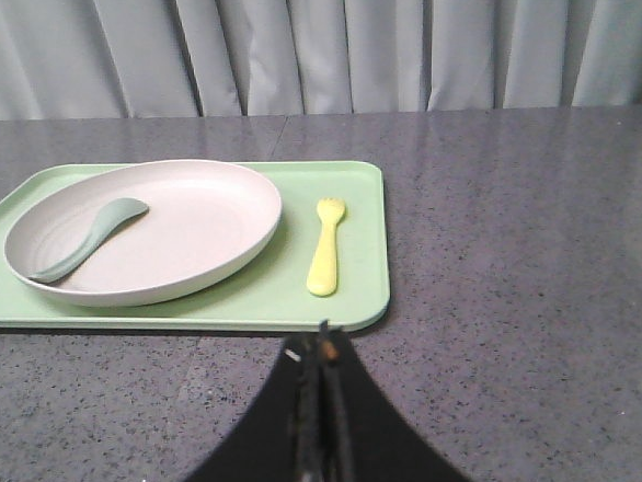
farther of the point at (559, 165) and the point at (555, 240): point at (559, 165)
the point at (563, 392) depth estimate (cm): 31.6
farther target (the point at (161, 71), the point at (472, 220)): point at (161, 71)
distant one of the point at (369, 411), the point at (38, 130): point at (38, 130)
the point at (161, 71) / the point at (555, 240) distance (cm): 55.9
